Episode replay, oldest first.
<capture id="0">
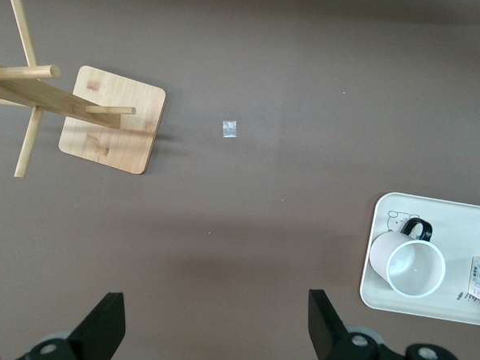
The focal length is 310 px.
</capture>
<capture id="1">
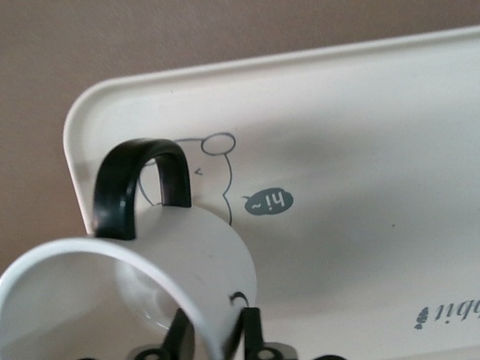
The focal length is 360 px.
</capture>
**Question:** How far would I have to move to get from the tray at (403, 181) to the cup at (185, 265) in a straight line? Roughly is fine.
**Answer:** 14 cm

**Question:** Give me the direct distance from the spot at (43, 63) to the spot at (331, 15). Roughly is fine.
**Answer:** 15 cm

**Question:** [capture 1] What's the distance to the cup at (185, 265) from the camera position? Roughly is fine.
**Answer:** 13 cm

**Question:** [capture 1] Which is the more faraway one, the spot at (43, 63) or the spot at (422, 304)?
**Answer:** The spot at (422, 304)

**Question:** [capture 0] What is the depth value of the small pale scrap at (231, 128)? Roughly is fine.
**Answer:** 57 cm

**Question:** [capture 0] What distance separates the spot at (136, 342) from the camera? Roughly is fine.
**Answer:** 59 cm

